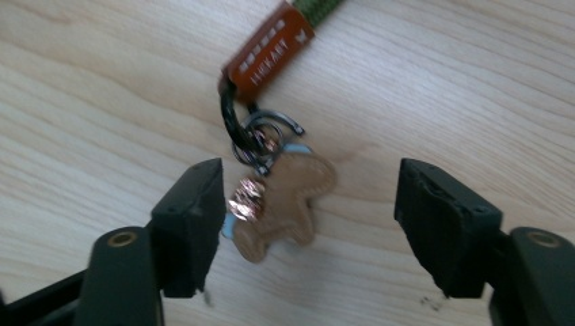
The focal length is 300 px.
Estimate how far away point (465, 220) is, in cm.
6.6
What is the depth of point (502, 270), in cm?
6.5
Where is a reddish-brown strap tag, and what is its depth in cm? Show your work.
Position in the image: (284, 34)
Endpoints: (250, 39), (281, 67)
Apparent size = √((281 − 250)² + (67 − 39)²) = 42 px
Actual size ≈ 1.4 cm
Depth = focal length × actual size / apparent size = 300 × 1.4 / 42 = 10.0 cm
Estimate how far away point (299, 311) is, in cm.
14.4
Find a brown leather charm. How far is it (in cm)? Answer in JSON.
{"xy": [300, 179], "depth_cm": 12.5}
